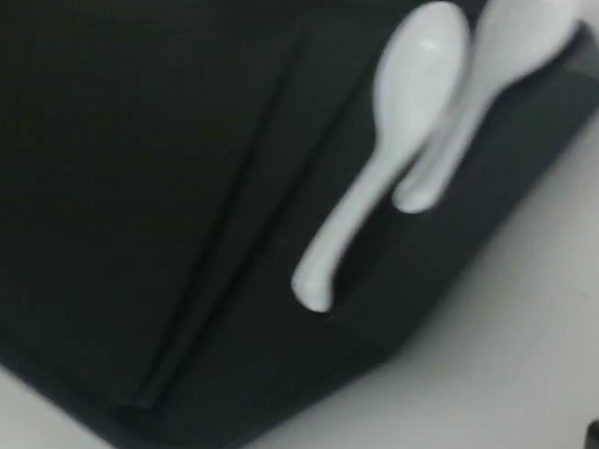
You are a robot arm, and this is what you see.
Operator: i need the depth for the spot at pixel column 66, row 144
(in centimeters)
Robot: 37.5 centimeters
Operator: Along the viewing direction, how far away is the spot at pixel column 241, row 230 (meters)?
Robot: 0.347 meters
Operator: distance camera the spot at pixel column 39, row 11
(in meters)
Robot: 0.442 meters
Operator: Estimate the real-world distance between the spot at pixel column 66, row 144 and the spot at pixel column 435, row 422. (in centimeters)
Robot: 20.3 centimeters
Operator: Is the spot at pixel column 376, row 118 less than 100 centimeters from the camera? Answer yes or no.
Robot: yes
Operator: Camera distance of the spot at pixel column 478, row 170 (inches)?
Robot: 13.1 inches
